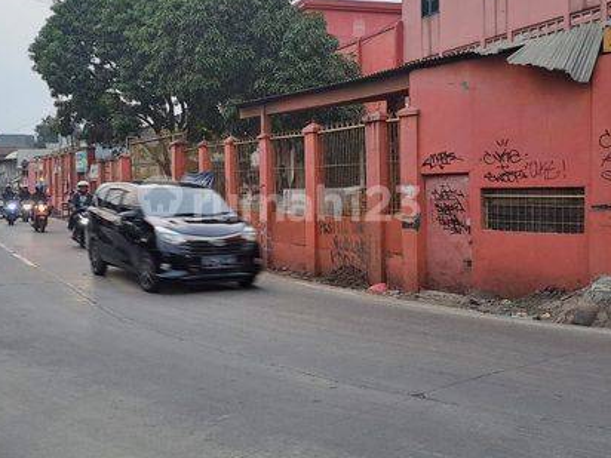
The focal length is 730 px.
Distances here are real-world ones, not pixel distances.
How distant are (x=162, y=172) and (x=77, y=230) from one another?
14.2ft

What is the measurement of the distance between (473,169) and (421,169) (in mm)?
986

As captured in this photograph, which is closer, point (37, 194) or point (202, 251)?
point (202, 251)

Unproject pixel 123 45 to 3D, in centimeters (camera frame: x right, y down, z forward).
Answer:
(-753, -763, 2996)

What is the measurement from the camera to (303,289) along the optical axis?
12387 millimetres

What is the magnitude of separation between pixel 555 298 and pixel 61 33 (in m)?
26.1

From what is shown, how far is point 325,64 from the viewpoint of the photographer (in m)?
22.2

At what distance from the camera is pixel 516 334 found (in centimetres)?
836

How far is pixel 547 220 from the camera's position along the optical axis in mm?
10295

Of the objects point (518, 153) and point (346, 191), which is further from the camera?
point (346, 191)

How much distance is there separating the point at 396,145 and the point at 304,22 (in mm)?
10884

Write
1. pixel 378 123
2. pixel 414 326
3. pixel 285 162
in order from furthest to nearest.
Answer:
1. pixel 285 162
2. pixel 378 123
3. pixel 414 326

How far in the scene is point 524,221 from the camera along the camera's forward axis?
1056 cm

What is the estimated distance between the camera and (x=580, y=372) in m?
6.49

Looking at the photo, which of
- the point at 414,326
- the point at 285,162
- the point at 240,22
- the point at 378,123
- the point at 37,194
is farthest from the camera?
the point at 37,194

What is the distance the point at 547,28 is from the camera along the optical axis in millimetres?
20402

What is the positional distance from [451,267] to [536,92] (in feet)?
9.54

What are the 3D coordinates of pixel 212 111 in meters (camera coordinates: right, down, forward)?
(-3.03, -3.83, 23.80)

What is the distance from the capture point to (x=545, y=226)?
33.9 feet

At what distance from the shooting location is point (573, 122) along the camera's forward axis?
992 centimetres

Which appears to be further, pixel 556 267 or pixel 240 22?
pixel 240 22

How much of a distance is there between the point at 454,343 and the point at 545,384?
1.79 meters

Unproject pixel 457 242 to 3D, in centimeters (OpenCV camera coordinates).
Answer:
(232, 20, 1135)
